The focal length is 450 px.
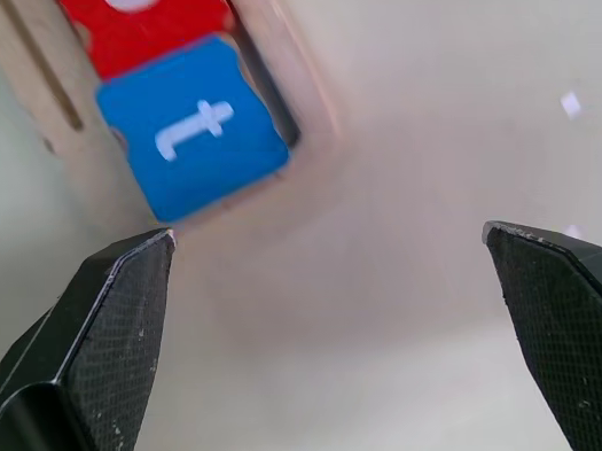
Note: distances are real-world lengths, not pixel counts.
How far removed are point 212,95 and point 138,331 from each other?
0.053 m

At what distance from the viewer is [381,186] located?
0.363ft

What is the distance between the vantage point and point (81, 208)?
103mm

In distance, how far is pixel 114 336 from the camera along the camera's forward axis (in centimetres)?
6.8

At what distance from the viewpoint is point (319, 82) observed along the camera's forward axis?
10.5 centimetres

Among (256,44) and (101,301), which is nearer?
(101,301)

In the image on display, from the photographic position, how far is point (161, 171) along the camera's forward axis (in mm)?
100

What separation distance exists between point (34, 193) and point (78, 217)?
0.037ft

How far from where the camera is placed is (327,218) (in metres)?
0.110

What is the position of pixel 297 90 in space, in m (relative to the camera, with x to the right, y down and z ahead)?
(-0.001, -0.032, 0.104)

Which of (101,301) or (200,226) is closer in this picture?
(101,301)

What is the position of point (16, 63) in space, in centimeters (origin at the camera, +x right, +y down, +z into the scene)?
(-6.3, -3.6, 9.6)

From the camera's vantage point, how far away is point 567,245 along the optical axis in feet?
0.258

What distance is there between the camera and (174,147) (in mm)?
100

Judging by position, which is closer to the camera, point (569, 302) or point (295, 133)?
point (569, 302)

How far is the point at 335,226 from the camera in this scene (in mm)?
111

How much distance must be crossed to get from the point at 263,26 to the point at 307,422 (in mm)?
97

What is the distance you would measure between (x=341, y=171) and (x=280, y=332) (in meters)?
0.042

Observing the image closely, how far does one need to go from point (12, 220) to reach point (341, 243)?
7.8 cm

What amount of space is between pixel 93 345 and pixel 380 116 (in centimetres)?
7.9

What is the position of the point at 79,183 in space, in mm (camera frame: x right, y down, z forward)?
(-51, -10, 102)
